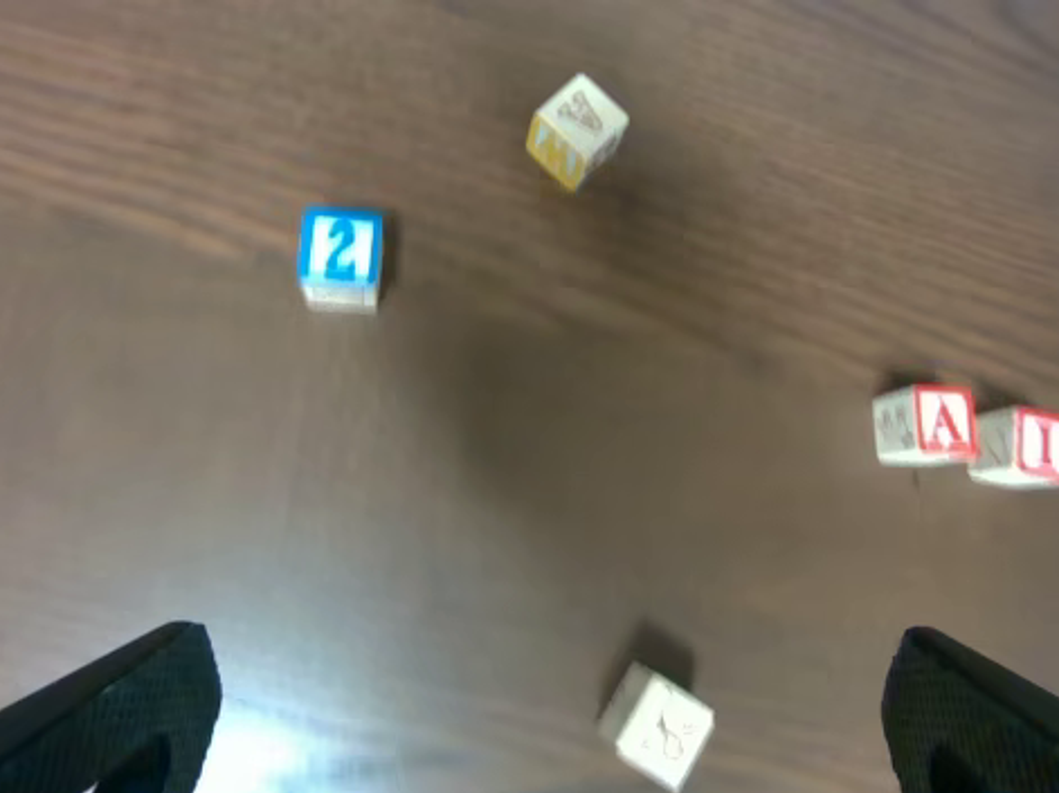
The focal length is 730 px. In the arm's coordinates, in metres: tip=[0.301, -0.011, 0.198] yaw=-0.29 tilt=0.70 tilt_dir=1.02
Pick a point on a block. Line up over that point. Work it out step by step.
Block: pixel (657, 722)
Where the gripper would land: (436, 594)
Gap right in the picture ~ 0.082 m
Gap up in the picture ~ -0.045 m
Picture right, in the arm's axes = (cos(yaw), sin(yaw)) = (cos(-0.29), sin(-0.29)) = (0.958, -0.286)
Picture up, in the arm's axes = (-sin(yaw), cos(yaw)) = (0.286, 0.958)
Move = gap right * picture right + gap up * picture up = 0.082 * (0.958, -0.286) + (-0.045) * (0.286, 0.958) = (0.066, -0.067) m
Target = tip + move = (0.301, -0.011) + (0.066, -0.067) = (0.367, -0.078) m
Distance to move = sqrt(0.066**2 + (-0.067)**2) = 0.094 m
Lined up before moving (within 0.02 m)? 0.094 >= 0.02, so no
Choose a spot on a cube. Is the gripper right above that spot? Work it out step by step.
Cube: pixel (576, 126)
Where the gripper would land: (436, 594)
Gap right in the picture ~ 0.050 m
Gap up in the picture ~ 0.196 m
Picture right, in the arm's axes = (cos(yaw), sin(yaw)) = (cos(-0.29), sin(-0.29)) = (0.958, -0.286)
Picture up, in the arm's axes = (-sin(yaw), cos(yaw)) = (0.286, 0.958)
Move = gap right * picture right + gap up * picture up = 0.050 * (0.958, -0.286) + 0.196 * (0.286, 0.958) = (0.104, 0.173) m
Target = tip + move = (0.301, -0.011) + (0.104, 0.173) = (0.405, 0.162) m
Distance to move = sqrt(0.104**2 + 0.173**2) = 0.202 m
Lined up (within 0.02 m)? 0.202 >= 0.02, so no
